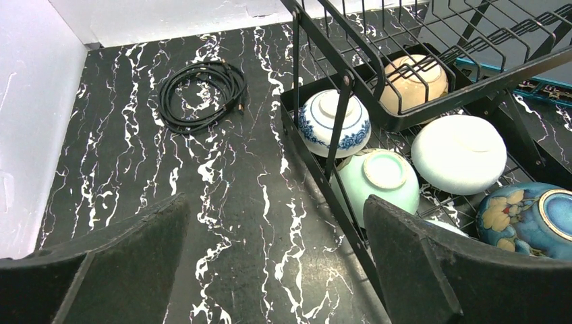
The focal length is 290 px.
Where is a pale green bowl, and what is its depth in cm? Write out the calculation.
Position in the image: (376, 171)
Endpoints: (347, 195), (414, 173)
Apparent size = sqrt((414 - 347)^2 + (195 - 173)^2) = 71 px
Real size ≈ 9.0 cm
Depth = focal length * real size / apparent size = 290 * 9.0 / 71 = 36.8 cm
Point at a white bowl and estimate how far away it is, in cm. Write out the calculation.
Position in the image: (457, 148)
Endpoints: (459, 115), (459, 194)
Apparent size = 194 - 115 = 79 px
Real size ≈ 10.7 cm
Depth = focal length * real size / apparent size = 290 * 10.7 / 79 = 39.3 cm
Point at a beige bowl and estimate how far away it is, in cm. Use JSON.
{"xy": [410, 86], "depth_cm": 42.4}
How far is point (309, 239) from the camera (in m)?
0.408
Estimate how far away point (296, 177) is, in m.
0.457
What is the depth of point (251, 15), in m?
0.643
